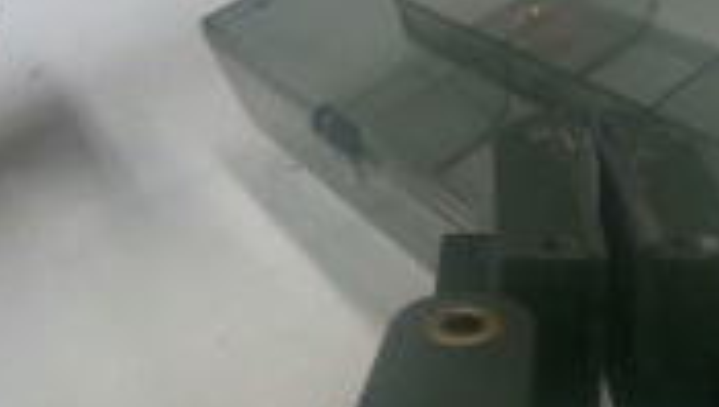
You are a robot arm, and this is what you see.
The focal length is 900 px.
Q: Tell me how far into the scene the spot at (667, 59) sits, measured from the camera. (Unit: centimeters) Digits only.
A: 25.8
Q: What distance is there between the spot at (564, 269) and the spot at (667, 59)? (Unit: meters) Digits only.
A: 0.199
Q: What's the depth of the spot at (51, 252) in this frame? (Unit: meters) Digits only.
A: 0.299
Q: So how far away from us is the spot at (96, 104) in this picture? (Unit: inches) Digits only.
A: 14.8
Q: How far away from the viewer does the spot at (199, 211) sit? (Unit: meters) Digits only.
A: 0.287
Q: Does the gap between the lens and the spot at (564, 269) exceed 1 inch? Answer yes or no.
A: Yes.
